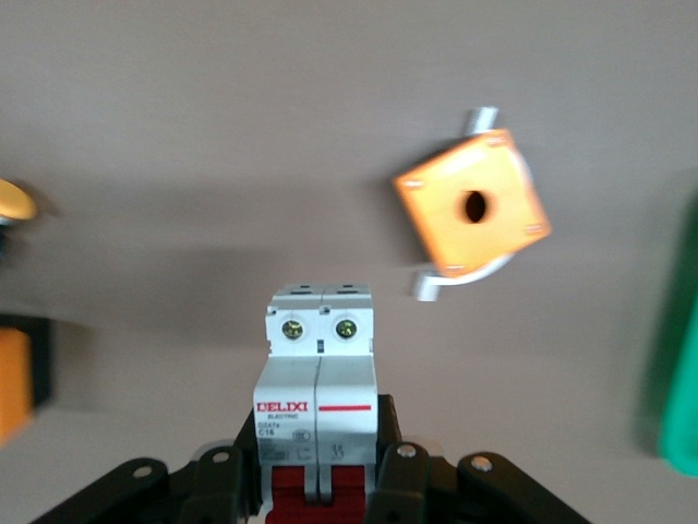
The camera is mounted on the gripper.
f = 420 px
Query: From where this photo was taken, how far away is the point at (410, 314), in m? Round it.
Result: 0.35 metres from the camera.
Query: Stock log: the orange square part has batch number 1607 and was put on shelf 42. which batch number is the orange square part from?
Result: The orange square part is from batch 1607.
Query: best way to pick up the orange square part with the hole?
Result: Grip opposite flat sides, gently
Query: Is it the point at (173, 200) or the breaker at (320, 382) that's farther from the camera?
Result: The point at (173, 200) is the more distant one.
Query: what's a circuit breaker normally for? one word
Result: Protection
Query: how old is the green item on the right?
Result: Can't tell from a photo
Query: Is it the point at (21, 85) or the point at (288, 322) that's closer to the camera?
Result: The closer one is the point at (288, 322).
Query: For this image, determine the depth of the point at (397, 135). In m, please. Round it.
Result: Depth: 0.32 metres.
